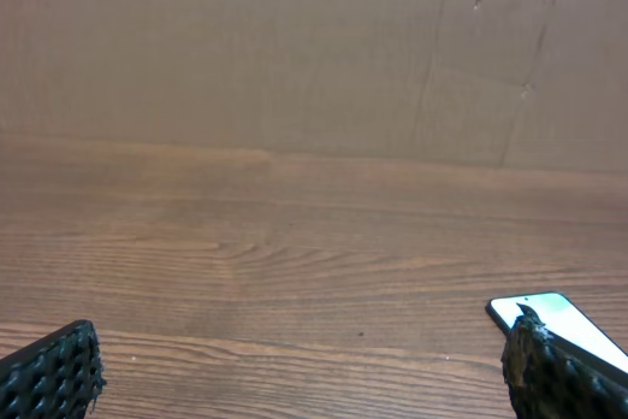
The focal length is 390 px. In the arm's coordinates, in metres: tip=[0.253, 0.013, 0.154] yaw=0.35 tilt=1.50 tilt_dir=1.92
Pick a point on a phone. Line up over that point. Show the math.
Phone: at (567, 322)
Where the gripper would land: below the picture
Error right in the picture ≈ 0.240 m
Error up in the picture ≈ 0.166 m
Picture right, in the arm's axes = (cos(yaw), sin(yaw)) = (cos(0.35), sin(0.35)) = (0.939, 0.343)
Picture up, in the arm's axes = (-sin(yaw), cos(yaw)) = (-0.343, 0.939)
Move = error right × picture right + error up × picture up = 0.240 × (0.939, 0.343) + 0.166 × (-0.343, 0.939) = (0.168, 0.238) m
Goal = tip + move = (0.253, 0.013) + (0.168, 0.238) = (0.421, 0.251) m
Length of the move = √(0.168² + 0.238²) = 0.291 m
Already lined up (within 0.02 m)? 0.291 ≥ 0.02, so no
